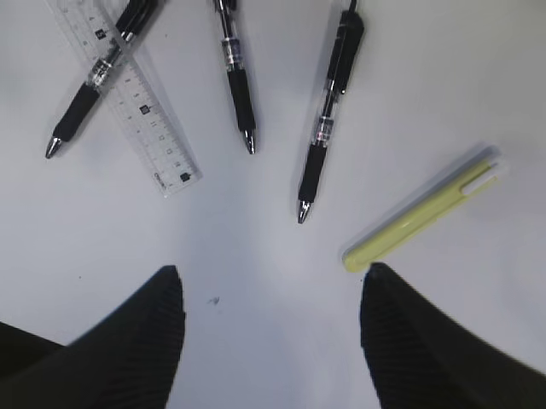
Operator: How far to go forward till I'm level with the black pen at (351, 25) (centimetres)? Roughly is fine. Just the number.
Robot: 18
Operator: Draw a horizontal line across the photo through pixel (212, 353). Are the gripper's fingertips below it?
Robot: no
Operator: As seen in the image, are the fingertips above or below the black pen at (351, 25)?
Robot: below
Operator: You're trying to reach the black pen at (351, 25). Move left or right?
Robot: right
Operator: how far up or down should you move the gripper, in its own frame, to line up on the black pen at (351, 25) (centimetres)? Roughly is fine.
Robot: up by 6
